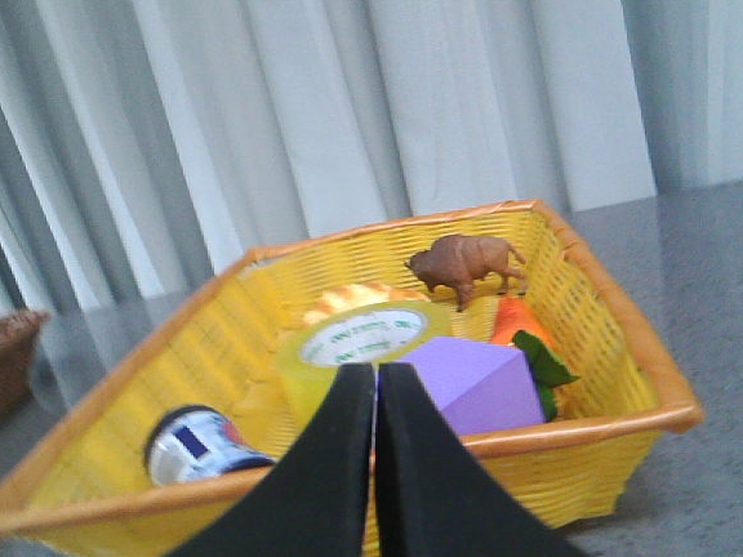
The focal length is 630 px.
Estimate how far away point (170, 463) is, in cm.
30.5
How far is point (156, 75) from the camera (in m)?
0.752
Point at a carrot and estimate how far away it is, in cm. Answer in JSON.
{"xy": [515, 315], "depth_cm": 40.1}
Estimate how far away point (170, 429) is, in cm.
32.2
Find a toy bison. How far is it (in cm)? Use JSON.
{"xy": [458, 259], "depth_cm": 50.2}
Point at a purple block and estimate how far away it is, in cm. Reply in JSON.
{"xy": [477, 382], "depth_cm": 27.4}
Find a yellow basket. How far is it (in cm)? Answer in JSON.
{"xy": [624, 369], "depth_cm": 27.8}
